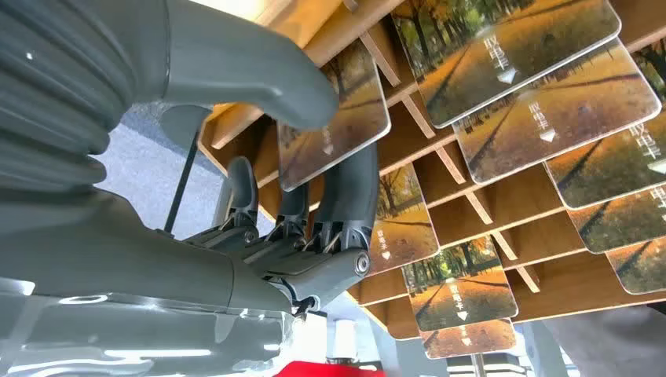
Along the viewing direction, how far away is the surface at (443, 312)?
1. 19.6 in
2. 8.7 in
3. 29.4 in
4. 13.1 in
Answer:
2
